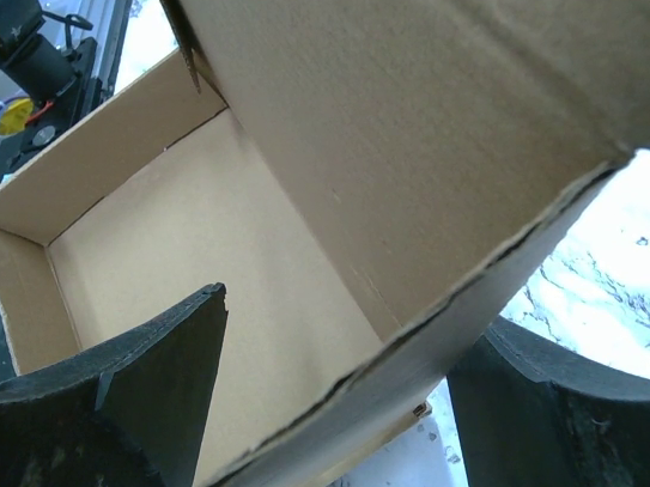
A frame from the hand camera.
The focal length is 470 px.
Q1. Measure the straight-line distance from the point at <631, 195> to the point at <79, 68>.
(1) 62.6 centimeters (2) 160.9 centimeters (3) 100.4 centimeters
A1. 1

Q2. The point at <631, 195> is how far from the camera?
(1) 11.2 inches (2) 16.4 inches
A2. 1

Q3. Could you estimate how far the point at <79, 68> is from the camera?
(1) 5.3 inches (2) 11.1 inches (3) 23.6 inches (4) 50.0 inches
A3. 3

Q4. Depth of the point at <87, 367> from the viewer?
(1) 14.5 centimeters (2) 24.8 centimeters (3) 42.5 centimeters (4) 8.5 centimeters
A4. 4

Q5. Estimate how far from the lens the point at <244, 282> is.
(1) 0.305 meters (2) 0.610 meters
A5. 1

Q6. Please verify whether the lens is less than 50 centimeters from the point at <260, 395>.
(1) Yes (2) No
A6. 1

